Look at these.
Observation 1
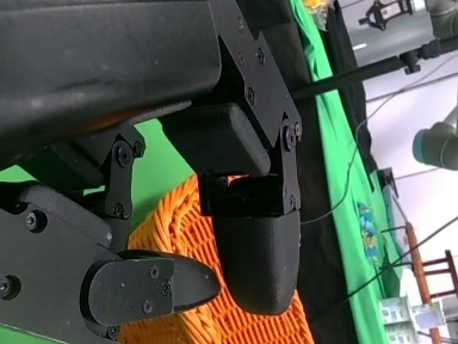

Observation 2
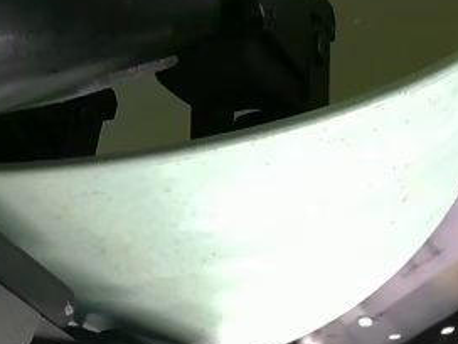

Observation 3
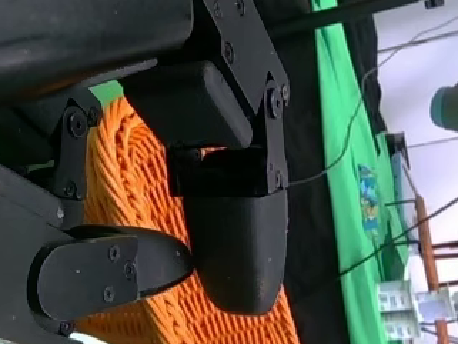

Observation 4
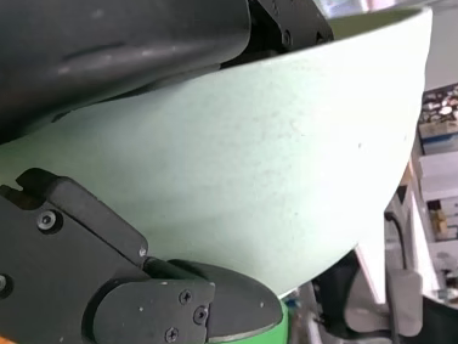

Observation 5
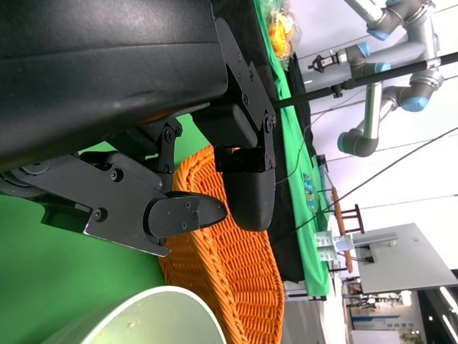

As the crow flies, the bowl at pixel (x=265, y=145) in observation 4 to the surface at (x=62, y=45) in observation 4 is 6 cm.
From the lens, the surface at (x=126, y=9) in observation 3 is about 8 cm away.
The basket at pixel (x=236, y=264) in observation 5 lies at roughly 46 cm from the camera.
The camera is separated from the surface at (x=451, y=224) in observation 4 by 606 cm.
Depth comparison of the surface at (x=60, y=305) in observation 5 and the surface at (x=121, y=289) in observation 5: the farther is the surface at (x=121, y=289) in observation 5.
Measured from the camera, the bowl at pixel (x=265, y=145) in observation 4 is 12 cm away.
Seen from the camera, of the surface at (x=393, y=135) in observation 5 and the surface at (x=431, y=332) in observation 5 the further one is the surface at (x=431, y=332) in observation 5.
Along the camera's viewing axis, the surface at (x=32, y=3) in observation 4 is 7 cm out.
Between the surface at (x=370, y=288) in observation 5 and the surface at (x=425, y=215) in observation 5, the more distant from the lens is the surface at (x=425, y=215) in observation 5.
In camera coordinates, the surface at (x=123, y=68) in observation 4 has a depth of 8 cm.
